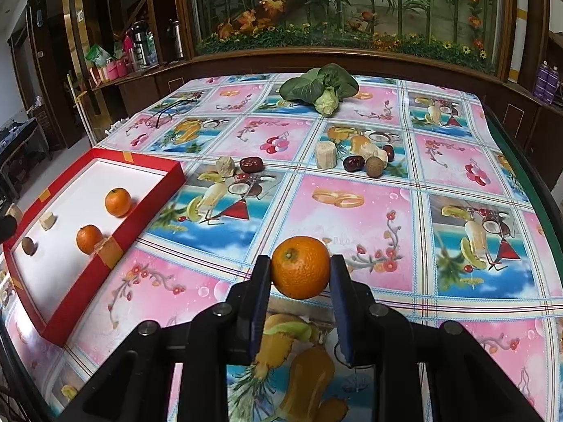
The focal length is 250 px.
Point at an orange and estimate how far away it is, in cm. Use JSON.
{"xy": [300, 266], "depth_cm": 10.6}
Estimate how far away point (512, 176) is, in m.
0.268
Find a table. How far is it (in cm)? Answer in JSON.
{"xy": [484, 257], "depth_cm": 18.3}
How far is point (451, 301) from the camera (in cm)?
15.9
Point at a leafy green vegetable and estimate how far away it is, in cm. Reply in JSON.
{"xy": [319, 89], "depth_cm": 38.1}
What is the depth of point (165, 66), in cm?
123.0
